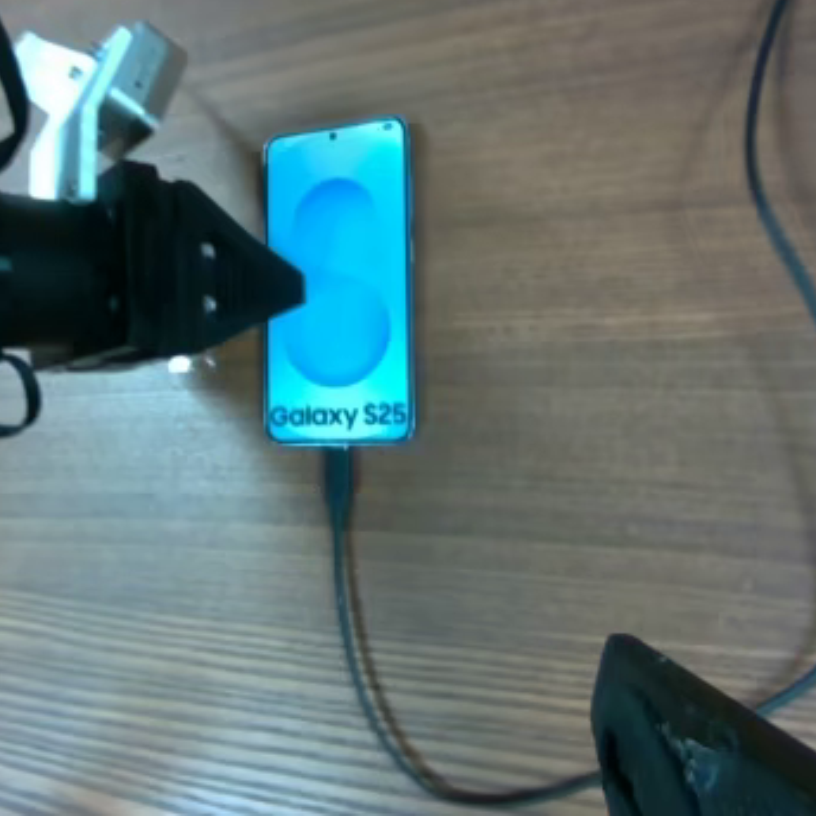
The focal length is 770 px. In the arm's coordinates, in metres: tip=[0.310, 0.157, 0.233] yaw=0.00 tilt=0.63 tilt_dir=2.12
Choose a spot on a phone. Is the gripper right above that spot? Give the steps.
Phone: pixel (340, 380)
Spot straight below the gripper: (504, 523)
Offset right in the picture ≈ -0.069 m
Offset up in the picture ≈ 0.062 m
Picture right, in the arm's axes = (cos(yaw), sin(yaw)) = (cos(0.00), sin(0.00)) = (1.000, 0.000)
Picture up, in the arm's axes = (-sin(yaw), cos(yaw)) = (0.000, 1.000)
Move = offset right × picture right + offset up × picture up = -0.069 × (1.000, 0.000) + 0.062 × (0.000, 1.000) = (-0.069, 0.062) m
Goal = tip + move = (0.310, 0.157) + (-0.069, 0.062) = (0.241, 0.219) m
Length of the move = √((-0.069)² + 0.062²) = 0.093 m
Lined up (within 0.02 m)? 0.093 ≥ 0.02, so no
